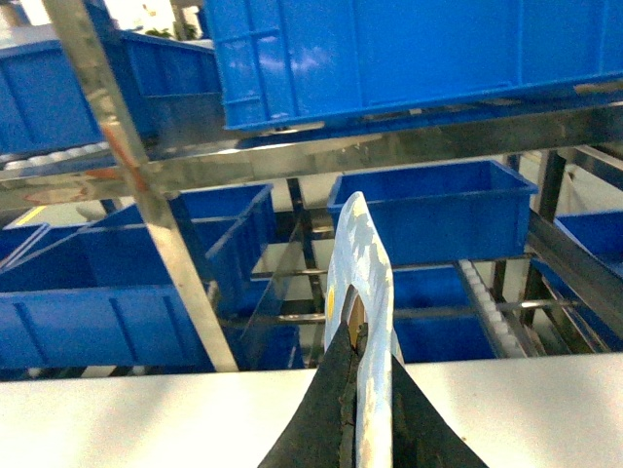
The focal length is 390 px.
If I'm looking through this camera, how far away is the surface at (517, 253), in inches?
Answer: 36.0 in
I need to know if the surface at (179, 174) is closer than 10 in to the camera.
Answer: no
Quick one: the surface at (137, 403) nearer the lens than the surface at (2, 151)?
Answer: yes
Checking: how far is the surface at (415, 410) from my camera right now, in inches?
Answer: 2.7 in
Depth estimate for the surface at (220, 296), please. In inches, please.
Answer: 22.1 in
